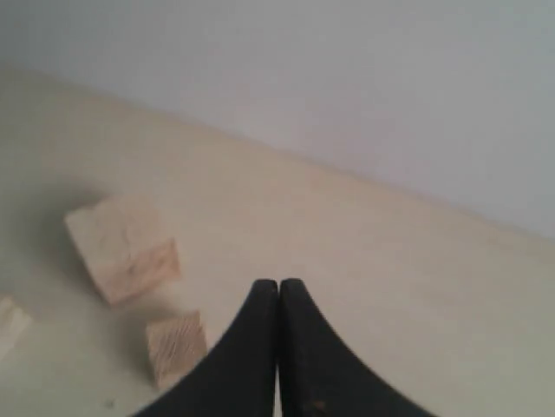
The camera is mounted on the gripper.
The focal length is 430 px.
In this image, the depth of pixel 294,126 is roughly 518 millimeters.
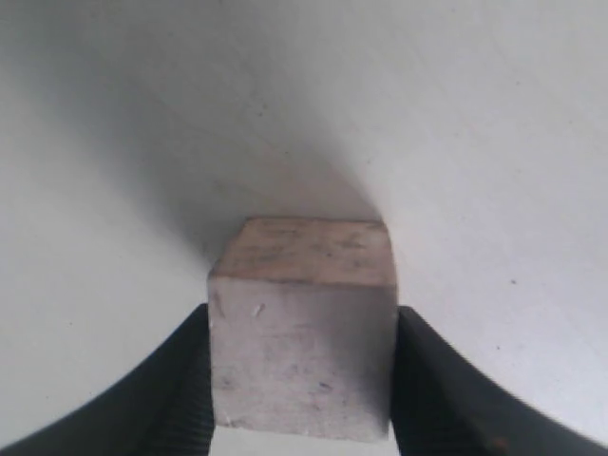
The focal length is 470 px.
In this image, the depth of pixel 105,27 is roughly 118 millimeters.
